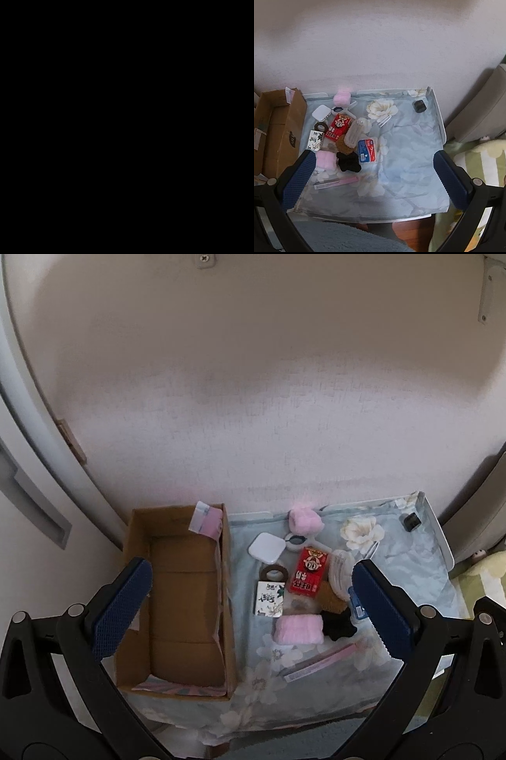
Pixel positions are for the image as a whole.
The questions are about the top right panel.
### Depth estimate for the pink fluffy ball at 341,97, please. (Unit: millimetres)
441mm

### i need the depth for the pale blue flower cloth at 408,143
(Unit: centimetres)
40.1cm

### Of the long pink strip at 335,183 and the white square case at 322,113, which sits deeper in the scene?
The white square case

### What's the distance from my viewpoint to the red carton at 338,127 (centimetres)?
40.9cm

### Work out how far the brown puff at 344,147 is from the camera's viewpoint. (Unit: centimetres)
36.4cm

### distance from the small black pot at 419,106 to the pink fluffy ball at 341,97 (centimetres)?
25.2cm

